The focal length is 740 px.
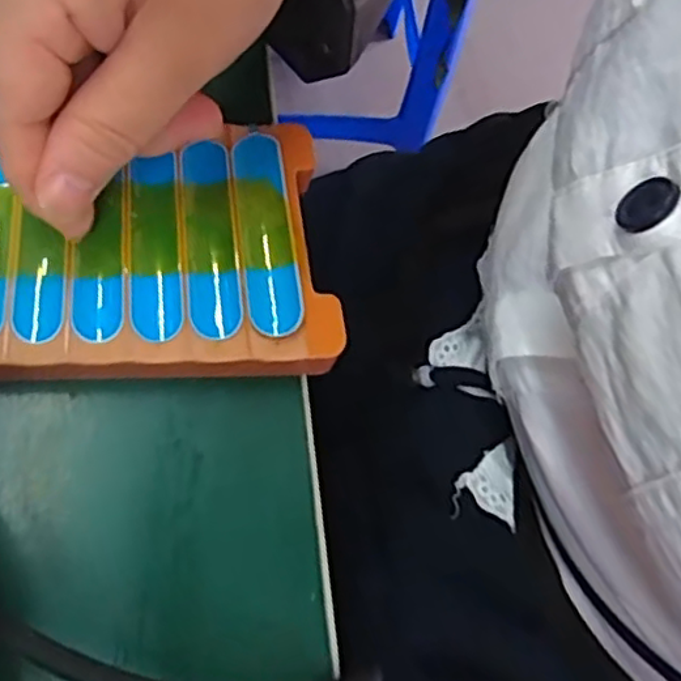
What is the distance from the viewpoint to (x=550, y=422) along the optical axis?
0.29 metres

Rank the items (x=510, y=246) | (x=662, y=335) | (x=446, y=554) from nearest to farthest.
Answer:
(x=662, y=335) < (x=510, y=246) < (x=446, y=554)

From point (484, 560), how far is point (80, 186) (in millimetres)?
241

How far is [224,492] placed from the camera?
0.20 m

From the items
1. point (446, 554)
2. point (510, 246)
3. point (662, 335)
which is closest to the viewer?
point (662, 335)

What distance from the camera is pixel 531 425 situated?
0.30 m

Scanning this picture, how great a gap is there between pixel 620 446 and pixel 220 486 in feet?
0.32

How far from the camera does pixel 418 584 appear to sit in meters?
0.35

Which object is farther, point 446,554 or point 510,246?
point 446,554

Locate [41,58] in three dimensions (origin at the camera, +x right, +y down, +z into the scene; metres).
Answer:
(-0.069, -0.064, 0.151)

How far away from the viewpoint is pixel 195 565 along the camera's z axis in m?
0.19

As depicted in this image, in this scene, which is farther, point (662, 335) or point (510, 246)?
point (510, 246)

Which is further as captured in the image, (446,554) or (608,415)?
(446,554)

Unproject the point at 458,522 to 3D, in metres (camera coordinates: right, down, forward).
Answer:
(0.041, 0.068, 0.355)

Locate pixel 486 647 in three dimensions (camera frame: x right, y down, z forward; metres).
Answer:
(0.047, 0.110, 0.343)

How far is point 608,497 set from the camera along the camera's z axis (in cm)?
27.5

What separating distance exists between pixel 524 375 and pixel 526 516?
7.9 cm

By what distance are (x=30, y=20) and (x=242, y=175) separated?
3.23 inches

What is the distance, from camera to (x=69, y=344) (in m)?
0.19

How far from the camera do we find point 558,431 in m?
0.29

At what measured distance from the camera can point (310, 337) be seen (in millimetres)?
202

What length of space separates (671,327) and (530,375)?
10.2cm

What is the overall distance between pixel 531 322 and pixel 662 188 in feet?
0.33
